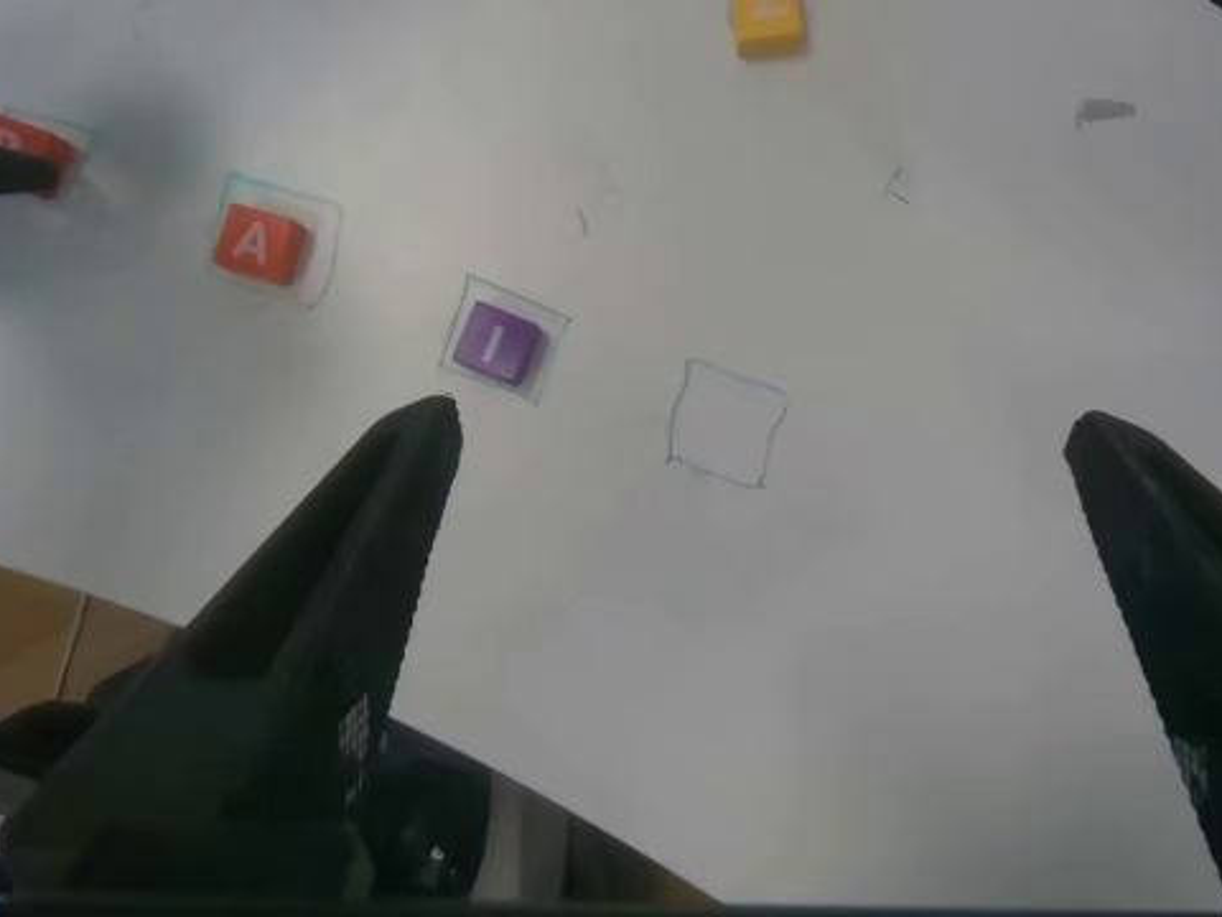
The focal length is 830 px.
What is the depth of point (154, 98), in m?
0.386
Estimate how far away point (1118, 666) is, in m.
0.388
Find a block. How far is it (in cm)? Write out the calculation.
Position in the image: (260, 245)
Edges: (222, 232), (301, 259)
Apparent span = sqrt((301 - 222)**2 + (259 - 232)**2) = 83 px
Physical span ~ 3.6 cm
Distance = focal length * physical span / apparent span = 830 * 3.6 / 83 = 36.0 cm
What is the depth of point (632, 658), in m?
0.387
